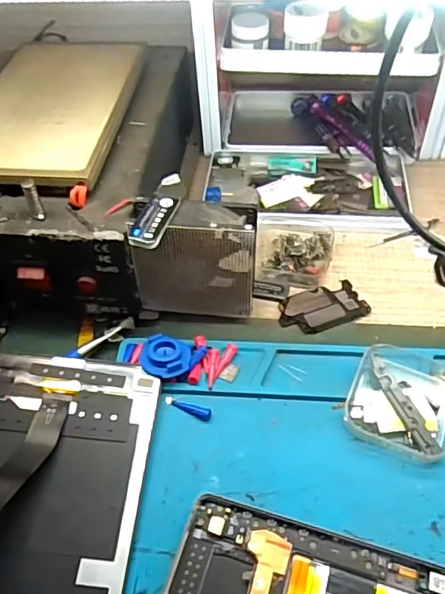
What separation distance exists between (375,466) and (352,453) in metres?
0.014

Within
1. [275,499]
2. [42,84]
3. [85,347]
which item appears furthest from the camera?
[42,84]

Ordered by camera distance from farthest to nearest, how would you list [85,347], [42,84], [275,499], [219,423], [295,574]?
[42,84], [85,347], [219,423], [275,499], [295,574]

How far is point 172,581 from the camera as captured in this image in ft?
0.866

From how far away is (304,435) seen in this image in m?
0.319

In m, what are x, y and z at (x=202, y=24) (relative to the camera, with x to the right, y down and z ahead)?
(-0.016, -0.215, 0.418)

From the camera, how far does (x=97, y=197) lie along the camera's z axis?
0.344 metres

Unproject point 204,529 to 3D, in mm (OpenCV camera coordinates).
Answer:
(-10, 126, 282)

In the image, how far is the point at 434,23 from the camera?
0.422 m

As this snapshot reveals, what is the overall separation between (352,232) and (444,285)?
87 mm

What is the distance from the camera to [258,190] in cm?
47.5

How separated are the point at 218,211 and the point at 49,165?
0.376 feet

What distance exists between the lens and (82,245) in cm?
32.6

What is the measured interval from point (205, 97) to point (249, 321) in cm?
21.7

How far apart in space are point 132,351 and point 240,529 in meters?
0.139

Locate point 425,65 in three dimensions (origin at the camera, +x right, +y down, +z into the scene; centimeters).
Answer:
(16.5, -18.8, 43.2)

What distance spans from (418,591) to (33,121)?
0.372 m

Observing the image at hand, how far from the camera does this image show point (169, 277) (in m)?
0.348

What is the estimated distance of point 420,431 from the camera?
308 mm

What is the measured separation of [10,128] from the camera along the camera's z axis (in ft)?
1.206

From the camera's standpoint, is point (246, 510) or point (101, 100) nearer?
point (246, 510)

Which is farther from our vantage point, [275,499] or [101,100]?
[101,100]

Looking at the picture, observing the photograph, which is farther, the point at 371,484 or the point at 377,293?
the point at 377,293
